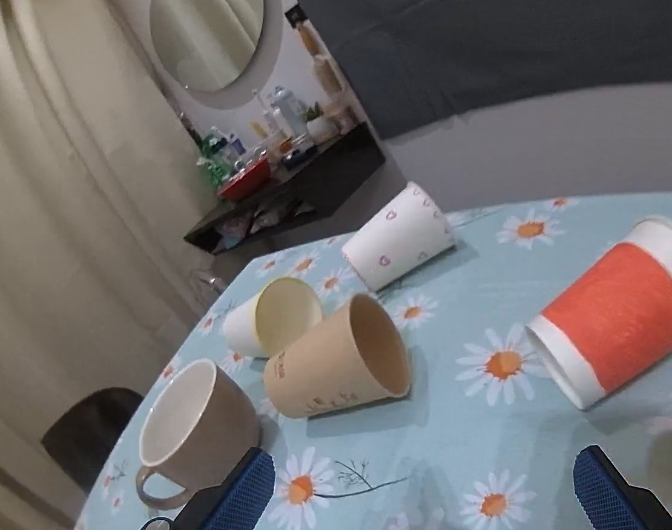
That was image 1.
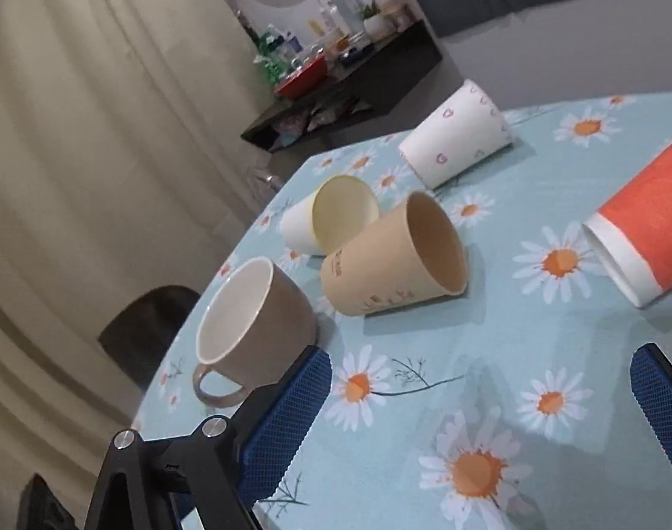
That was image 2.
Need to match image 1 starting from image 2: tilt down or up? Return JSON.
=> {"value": "up"}
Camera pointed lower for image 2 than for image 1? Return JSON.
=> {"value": "yes"}
